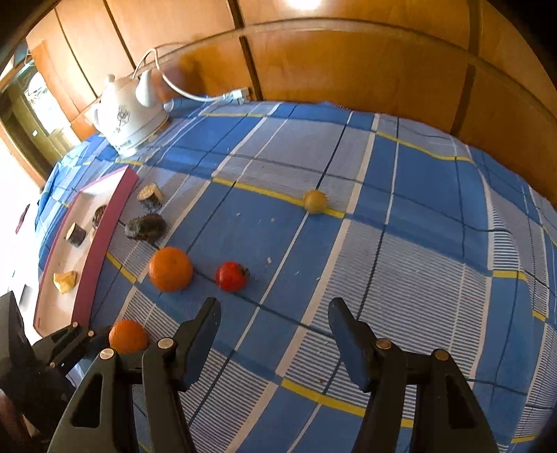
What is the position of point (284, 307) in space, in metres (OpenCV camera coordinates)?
(0.008, 0.052, 0.167)

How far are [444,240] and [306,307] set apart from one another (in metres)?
0.153

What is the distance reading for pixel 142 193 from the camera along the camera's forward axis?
0.238 meters

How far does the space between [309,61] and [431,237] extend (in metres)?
0.332

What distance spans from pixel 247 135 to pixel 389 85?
25.1cm

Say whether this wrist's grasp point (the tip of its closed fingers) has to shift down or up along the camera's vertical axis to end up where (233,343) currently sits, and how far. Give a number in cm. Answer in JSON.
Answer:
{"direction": "down", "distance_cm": 4.4}

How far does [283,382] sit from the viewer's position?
136mm

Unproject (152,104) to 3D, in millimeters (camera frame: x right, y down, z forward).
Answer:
(-251, -286, 320)

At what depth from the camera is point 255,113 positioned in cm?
32.8

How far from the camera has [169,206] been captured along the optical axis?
24.8cm

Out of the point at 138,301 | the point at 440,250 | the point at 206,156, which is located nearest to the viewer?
the point at 440,250

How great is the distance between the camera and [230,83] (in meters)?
0.361

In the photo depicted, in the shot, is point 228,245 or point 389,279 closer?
point 389,279

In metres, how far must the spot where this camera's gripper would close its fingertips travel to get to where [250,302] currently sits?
0.051

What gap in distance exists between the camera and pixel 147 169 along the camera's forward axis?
303mm

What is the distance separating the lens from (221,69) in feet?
1.089

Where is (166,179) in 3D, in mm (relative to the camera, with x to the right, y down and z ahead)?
(-158, -93, 276)

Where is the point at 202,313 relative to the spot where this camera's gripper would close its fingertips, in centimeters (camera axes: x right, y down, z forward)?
(-3.6, -0.2, -3.3)

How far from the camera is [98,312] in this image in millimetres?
187

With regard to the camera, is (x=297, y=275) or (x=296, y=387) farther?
(x=297, y=275)

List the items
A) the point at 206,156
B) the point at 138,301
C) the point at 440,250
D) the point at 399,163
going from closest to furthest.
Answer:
1. the point at 440,250
2. the point at 138,301
3. the point at 399,163
4. the point at 206,156

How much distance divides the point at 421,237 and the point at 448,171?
124mm

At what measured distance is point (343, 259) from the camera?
0.178 metres

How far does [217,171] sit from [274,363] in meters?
0.232

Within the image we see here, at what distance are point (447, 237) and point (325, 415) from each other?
0.196m

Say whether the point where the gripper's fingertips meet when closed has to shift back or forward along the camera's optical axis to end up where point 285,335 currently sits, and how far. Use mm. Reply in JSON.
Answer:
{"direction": "forward", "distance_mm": 26}

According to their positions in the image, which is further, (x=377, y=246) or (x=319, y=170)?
(x=319, y=170)
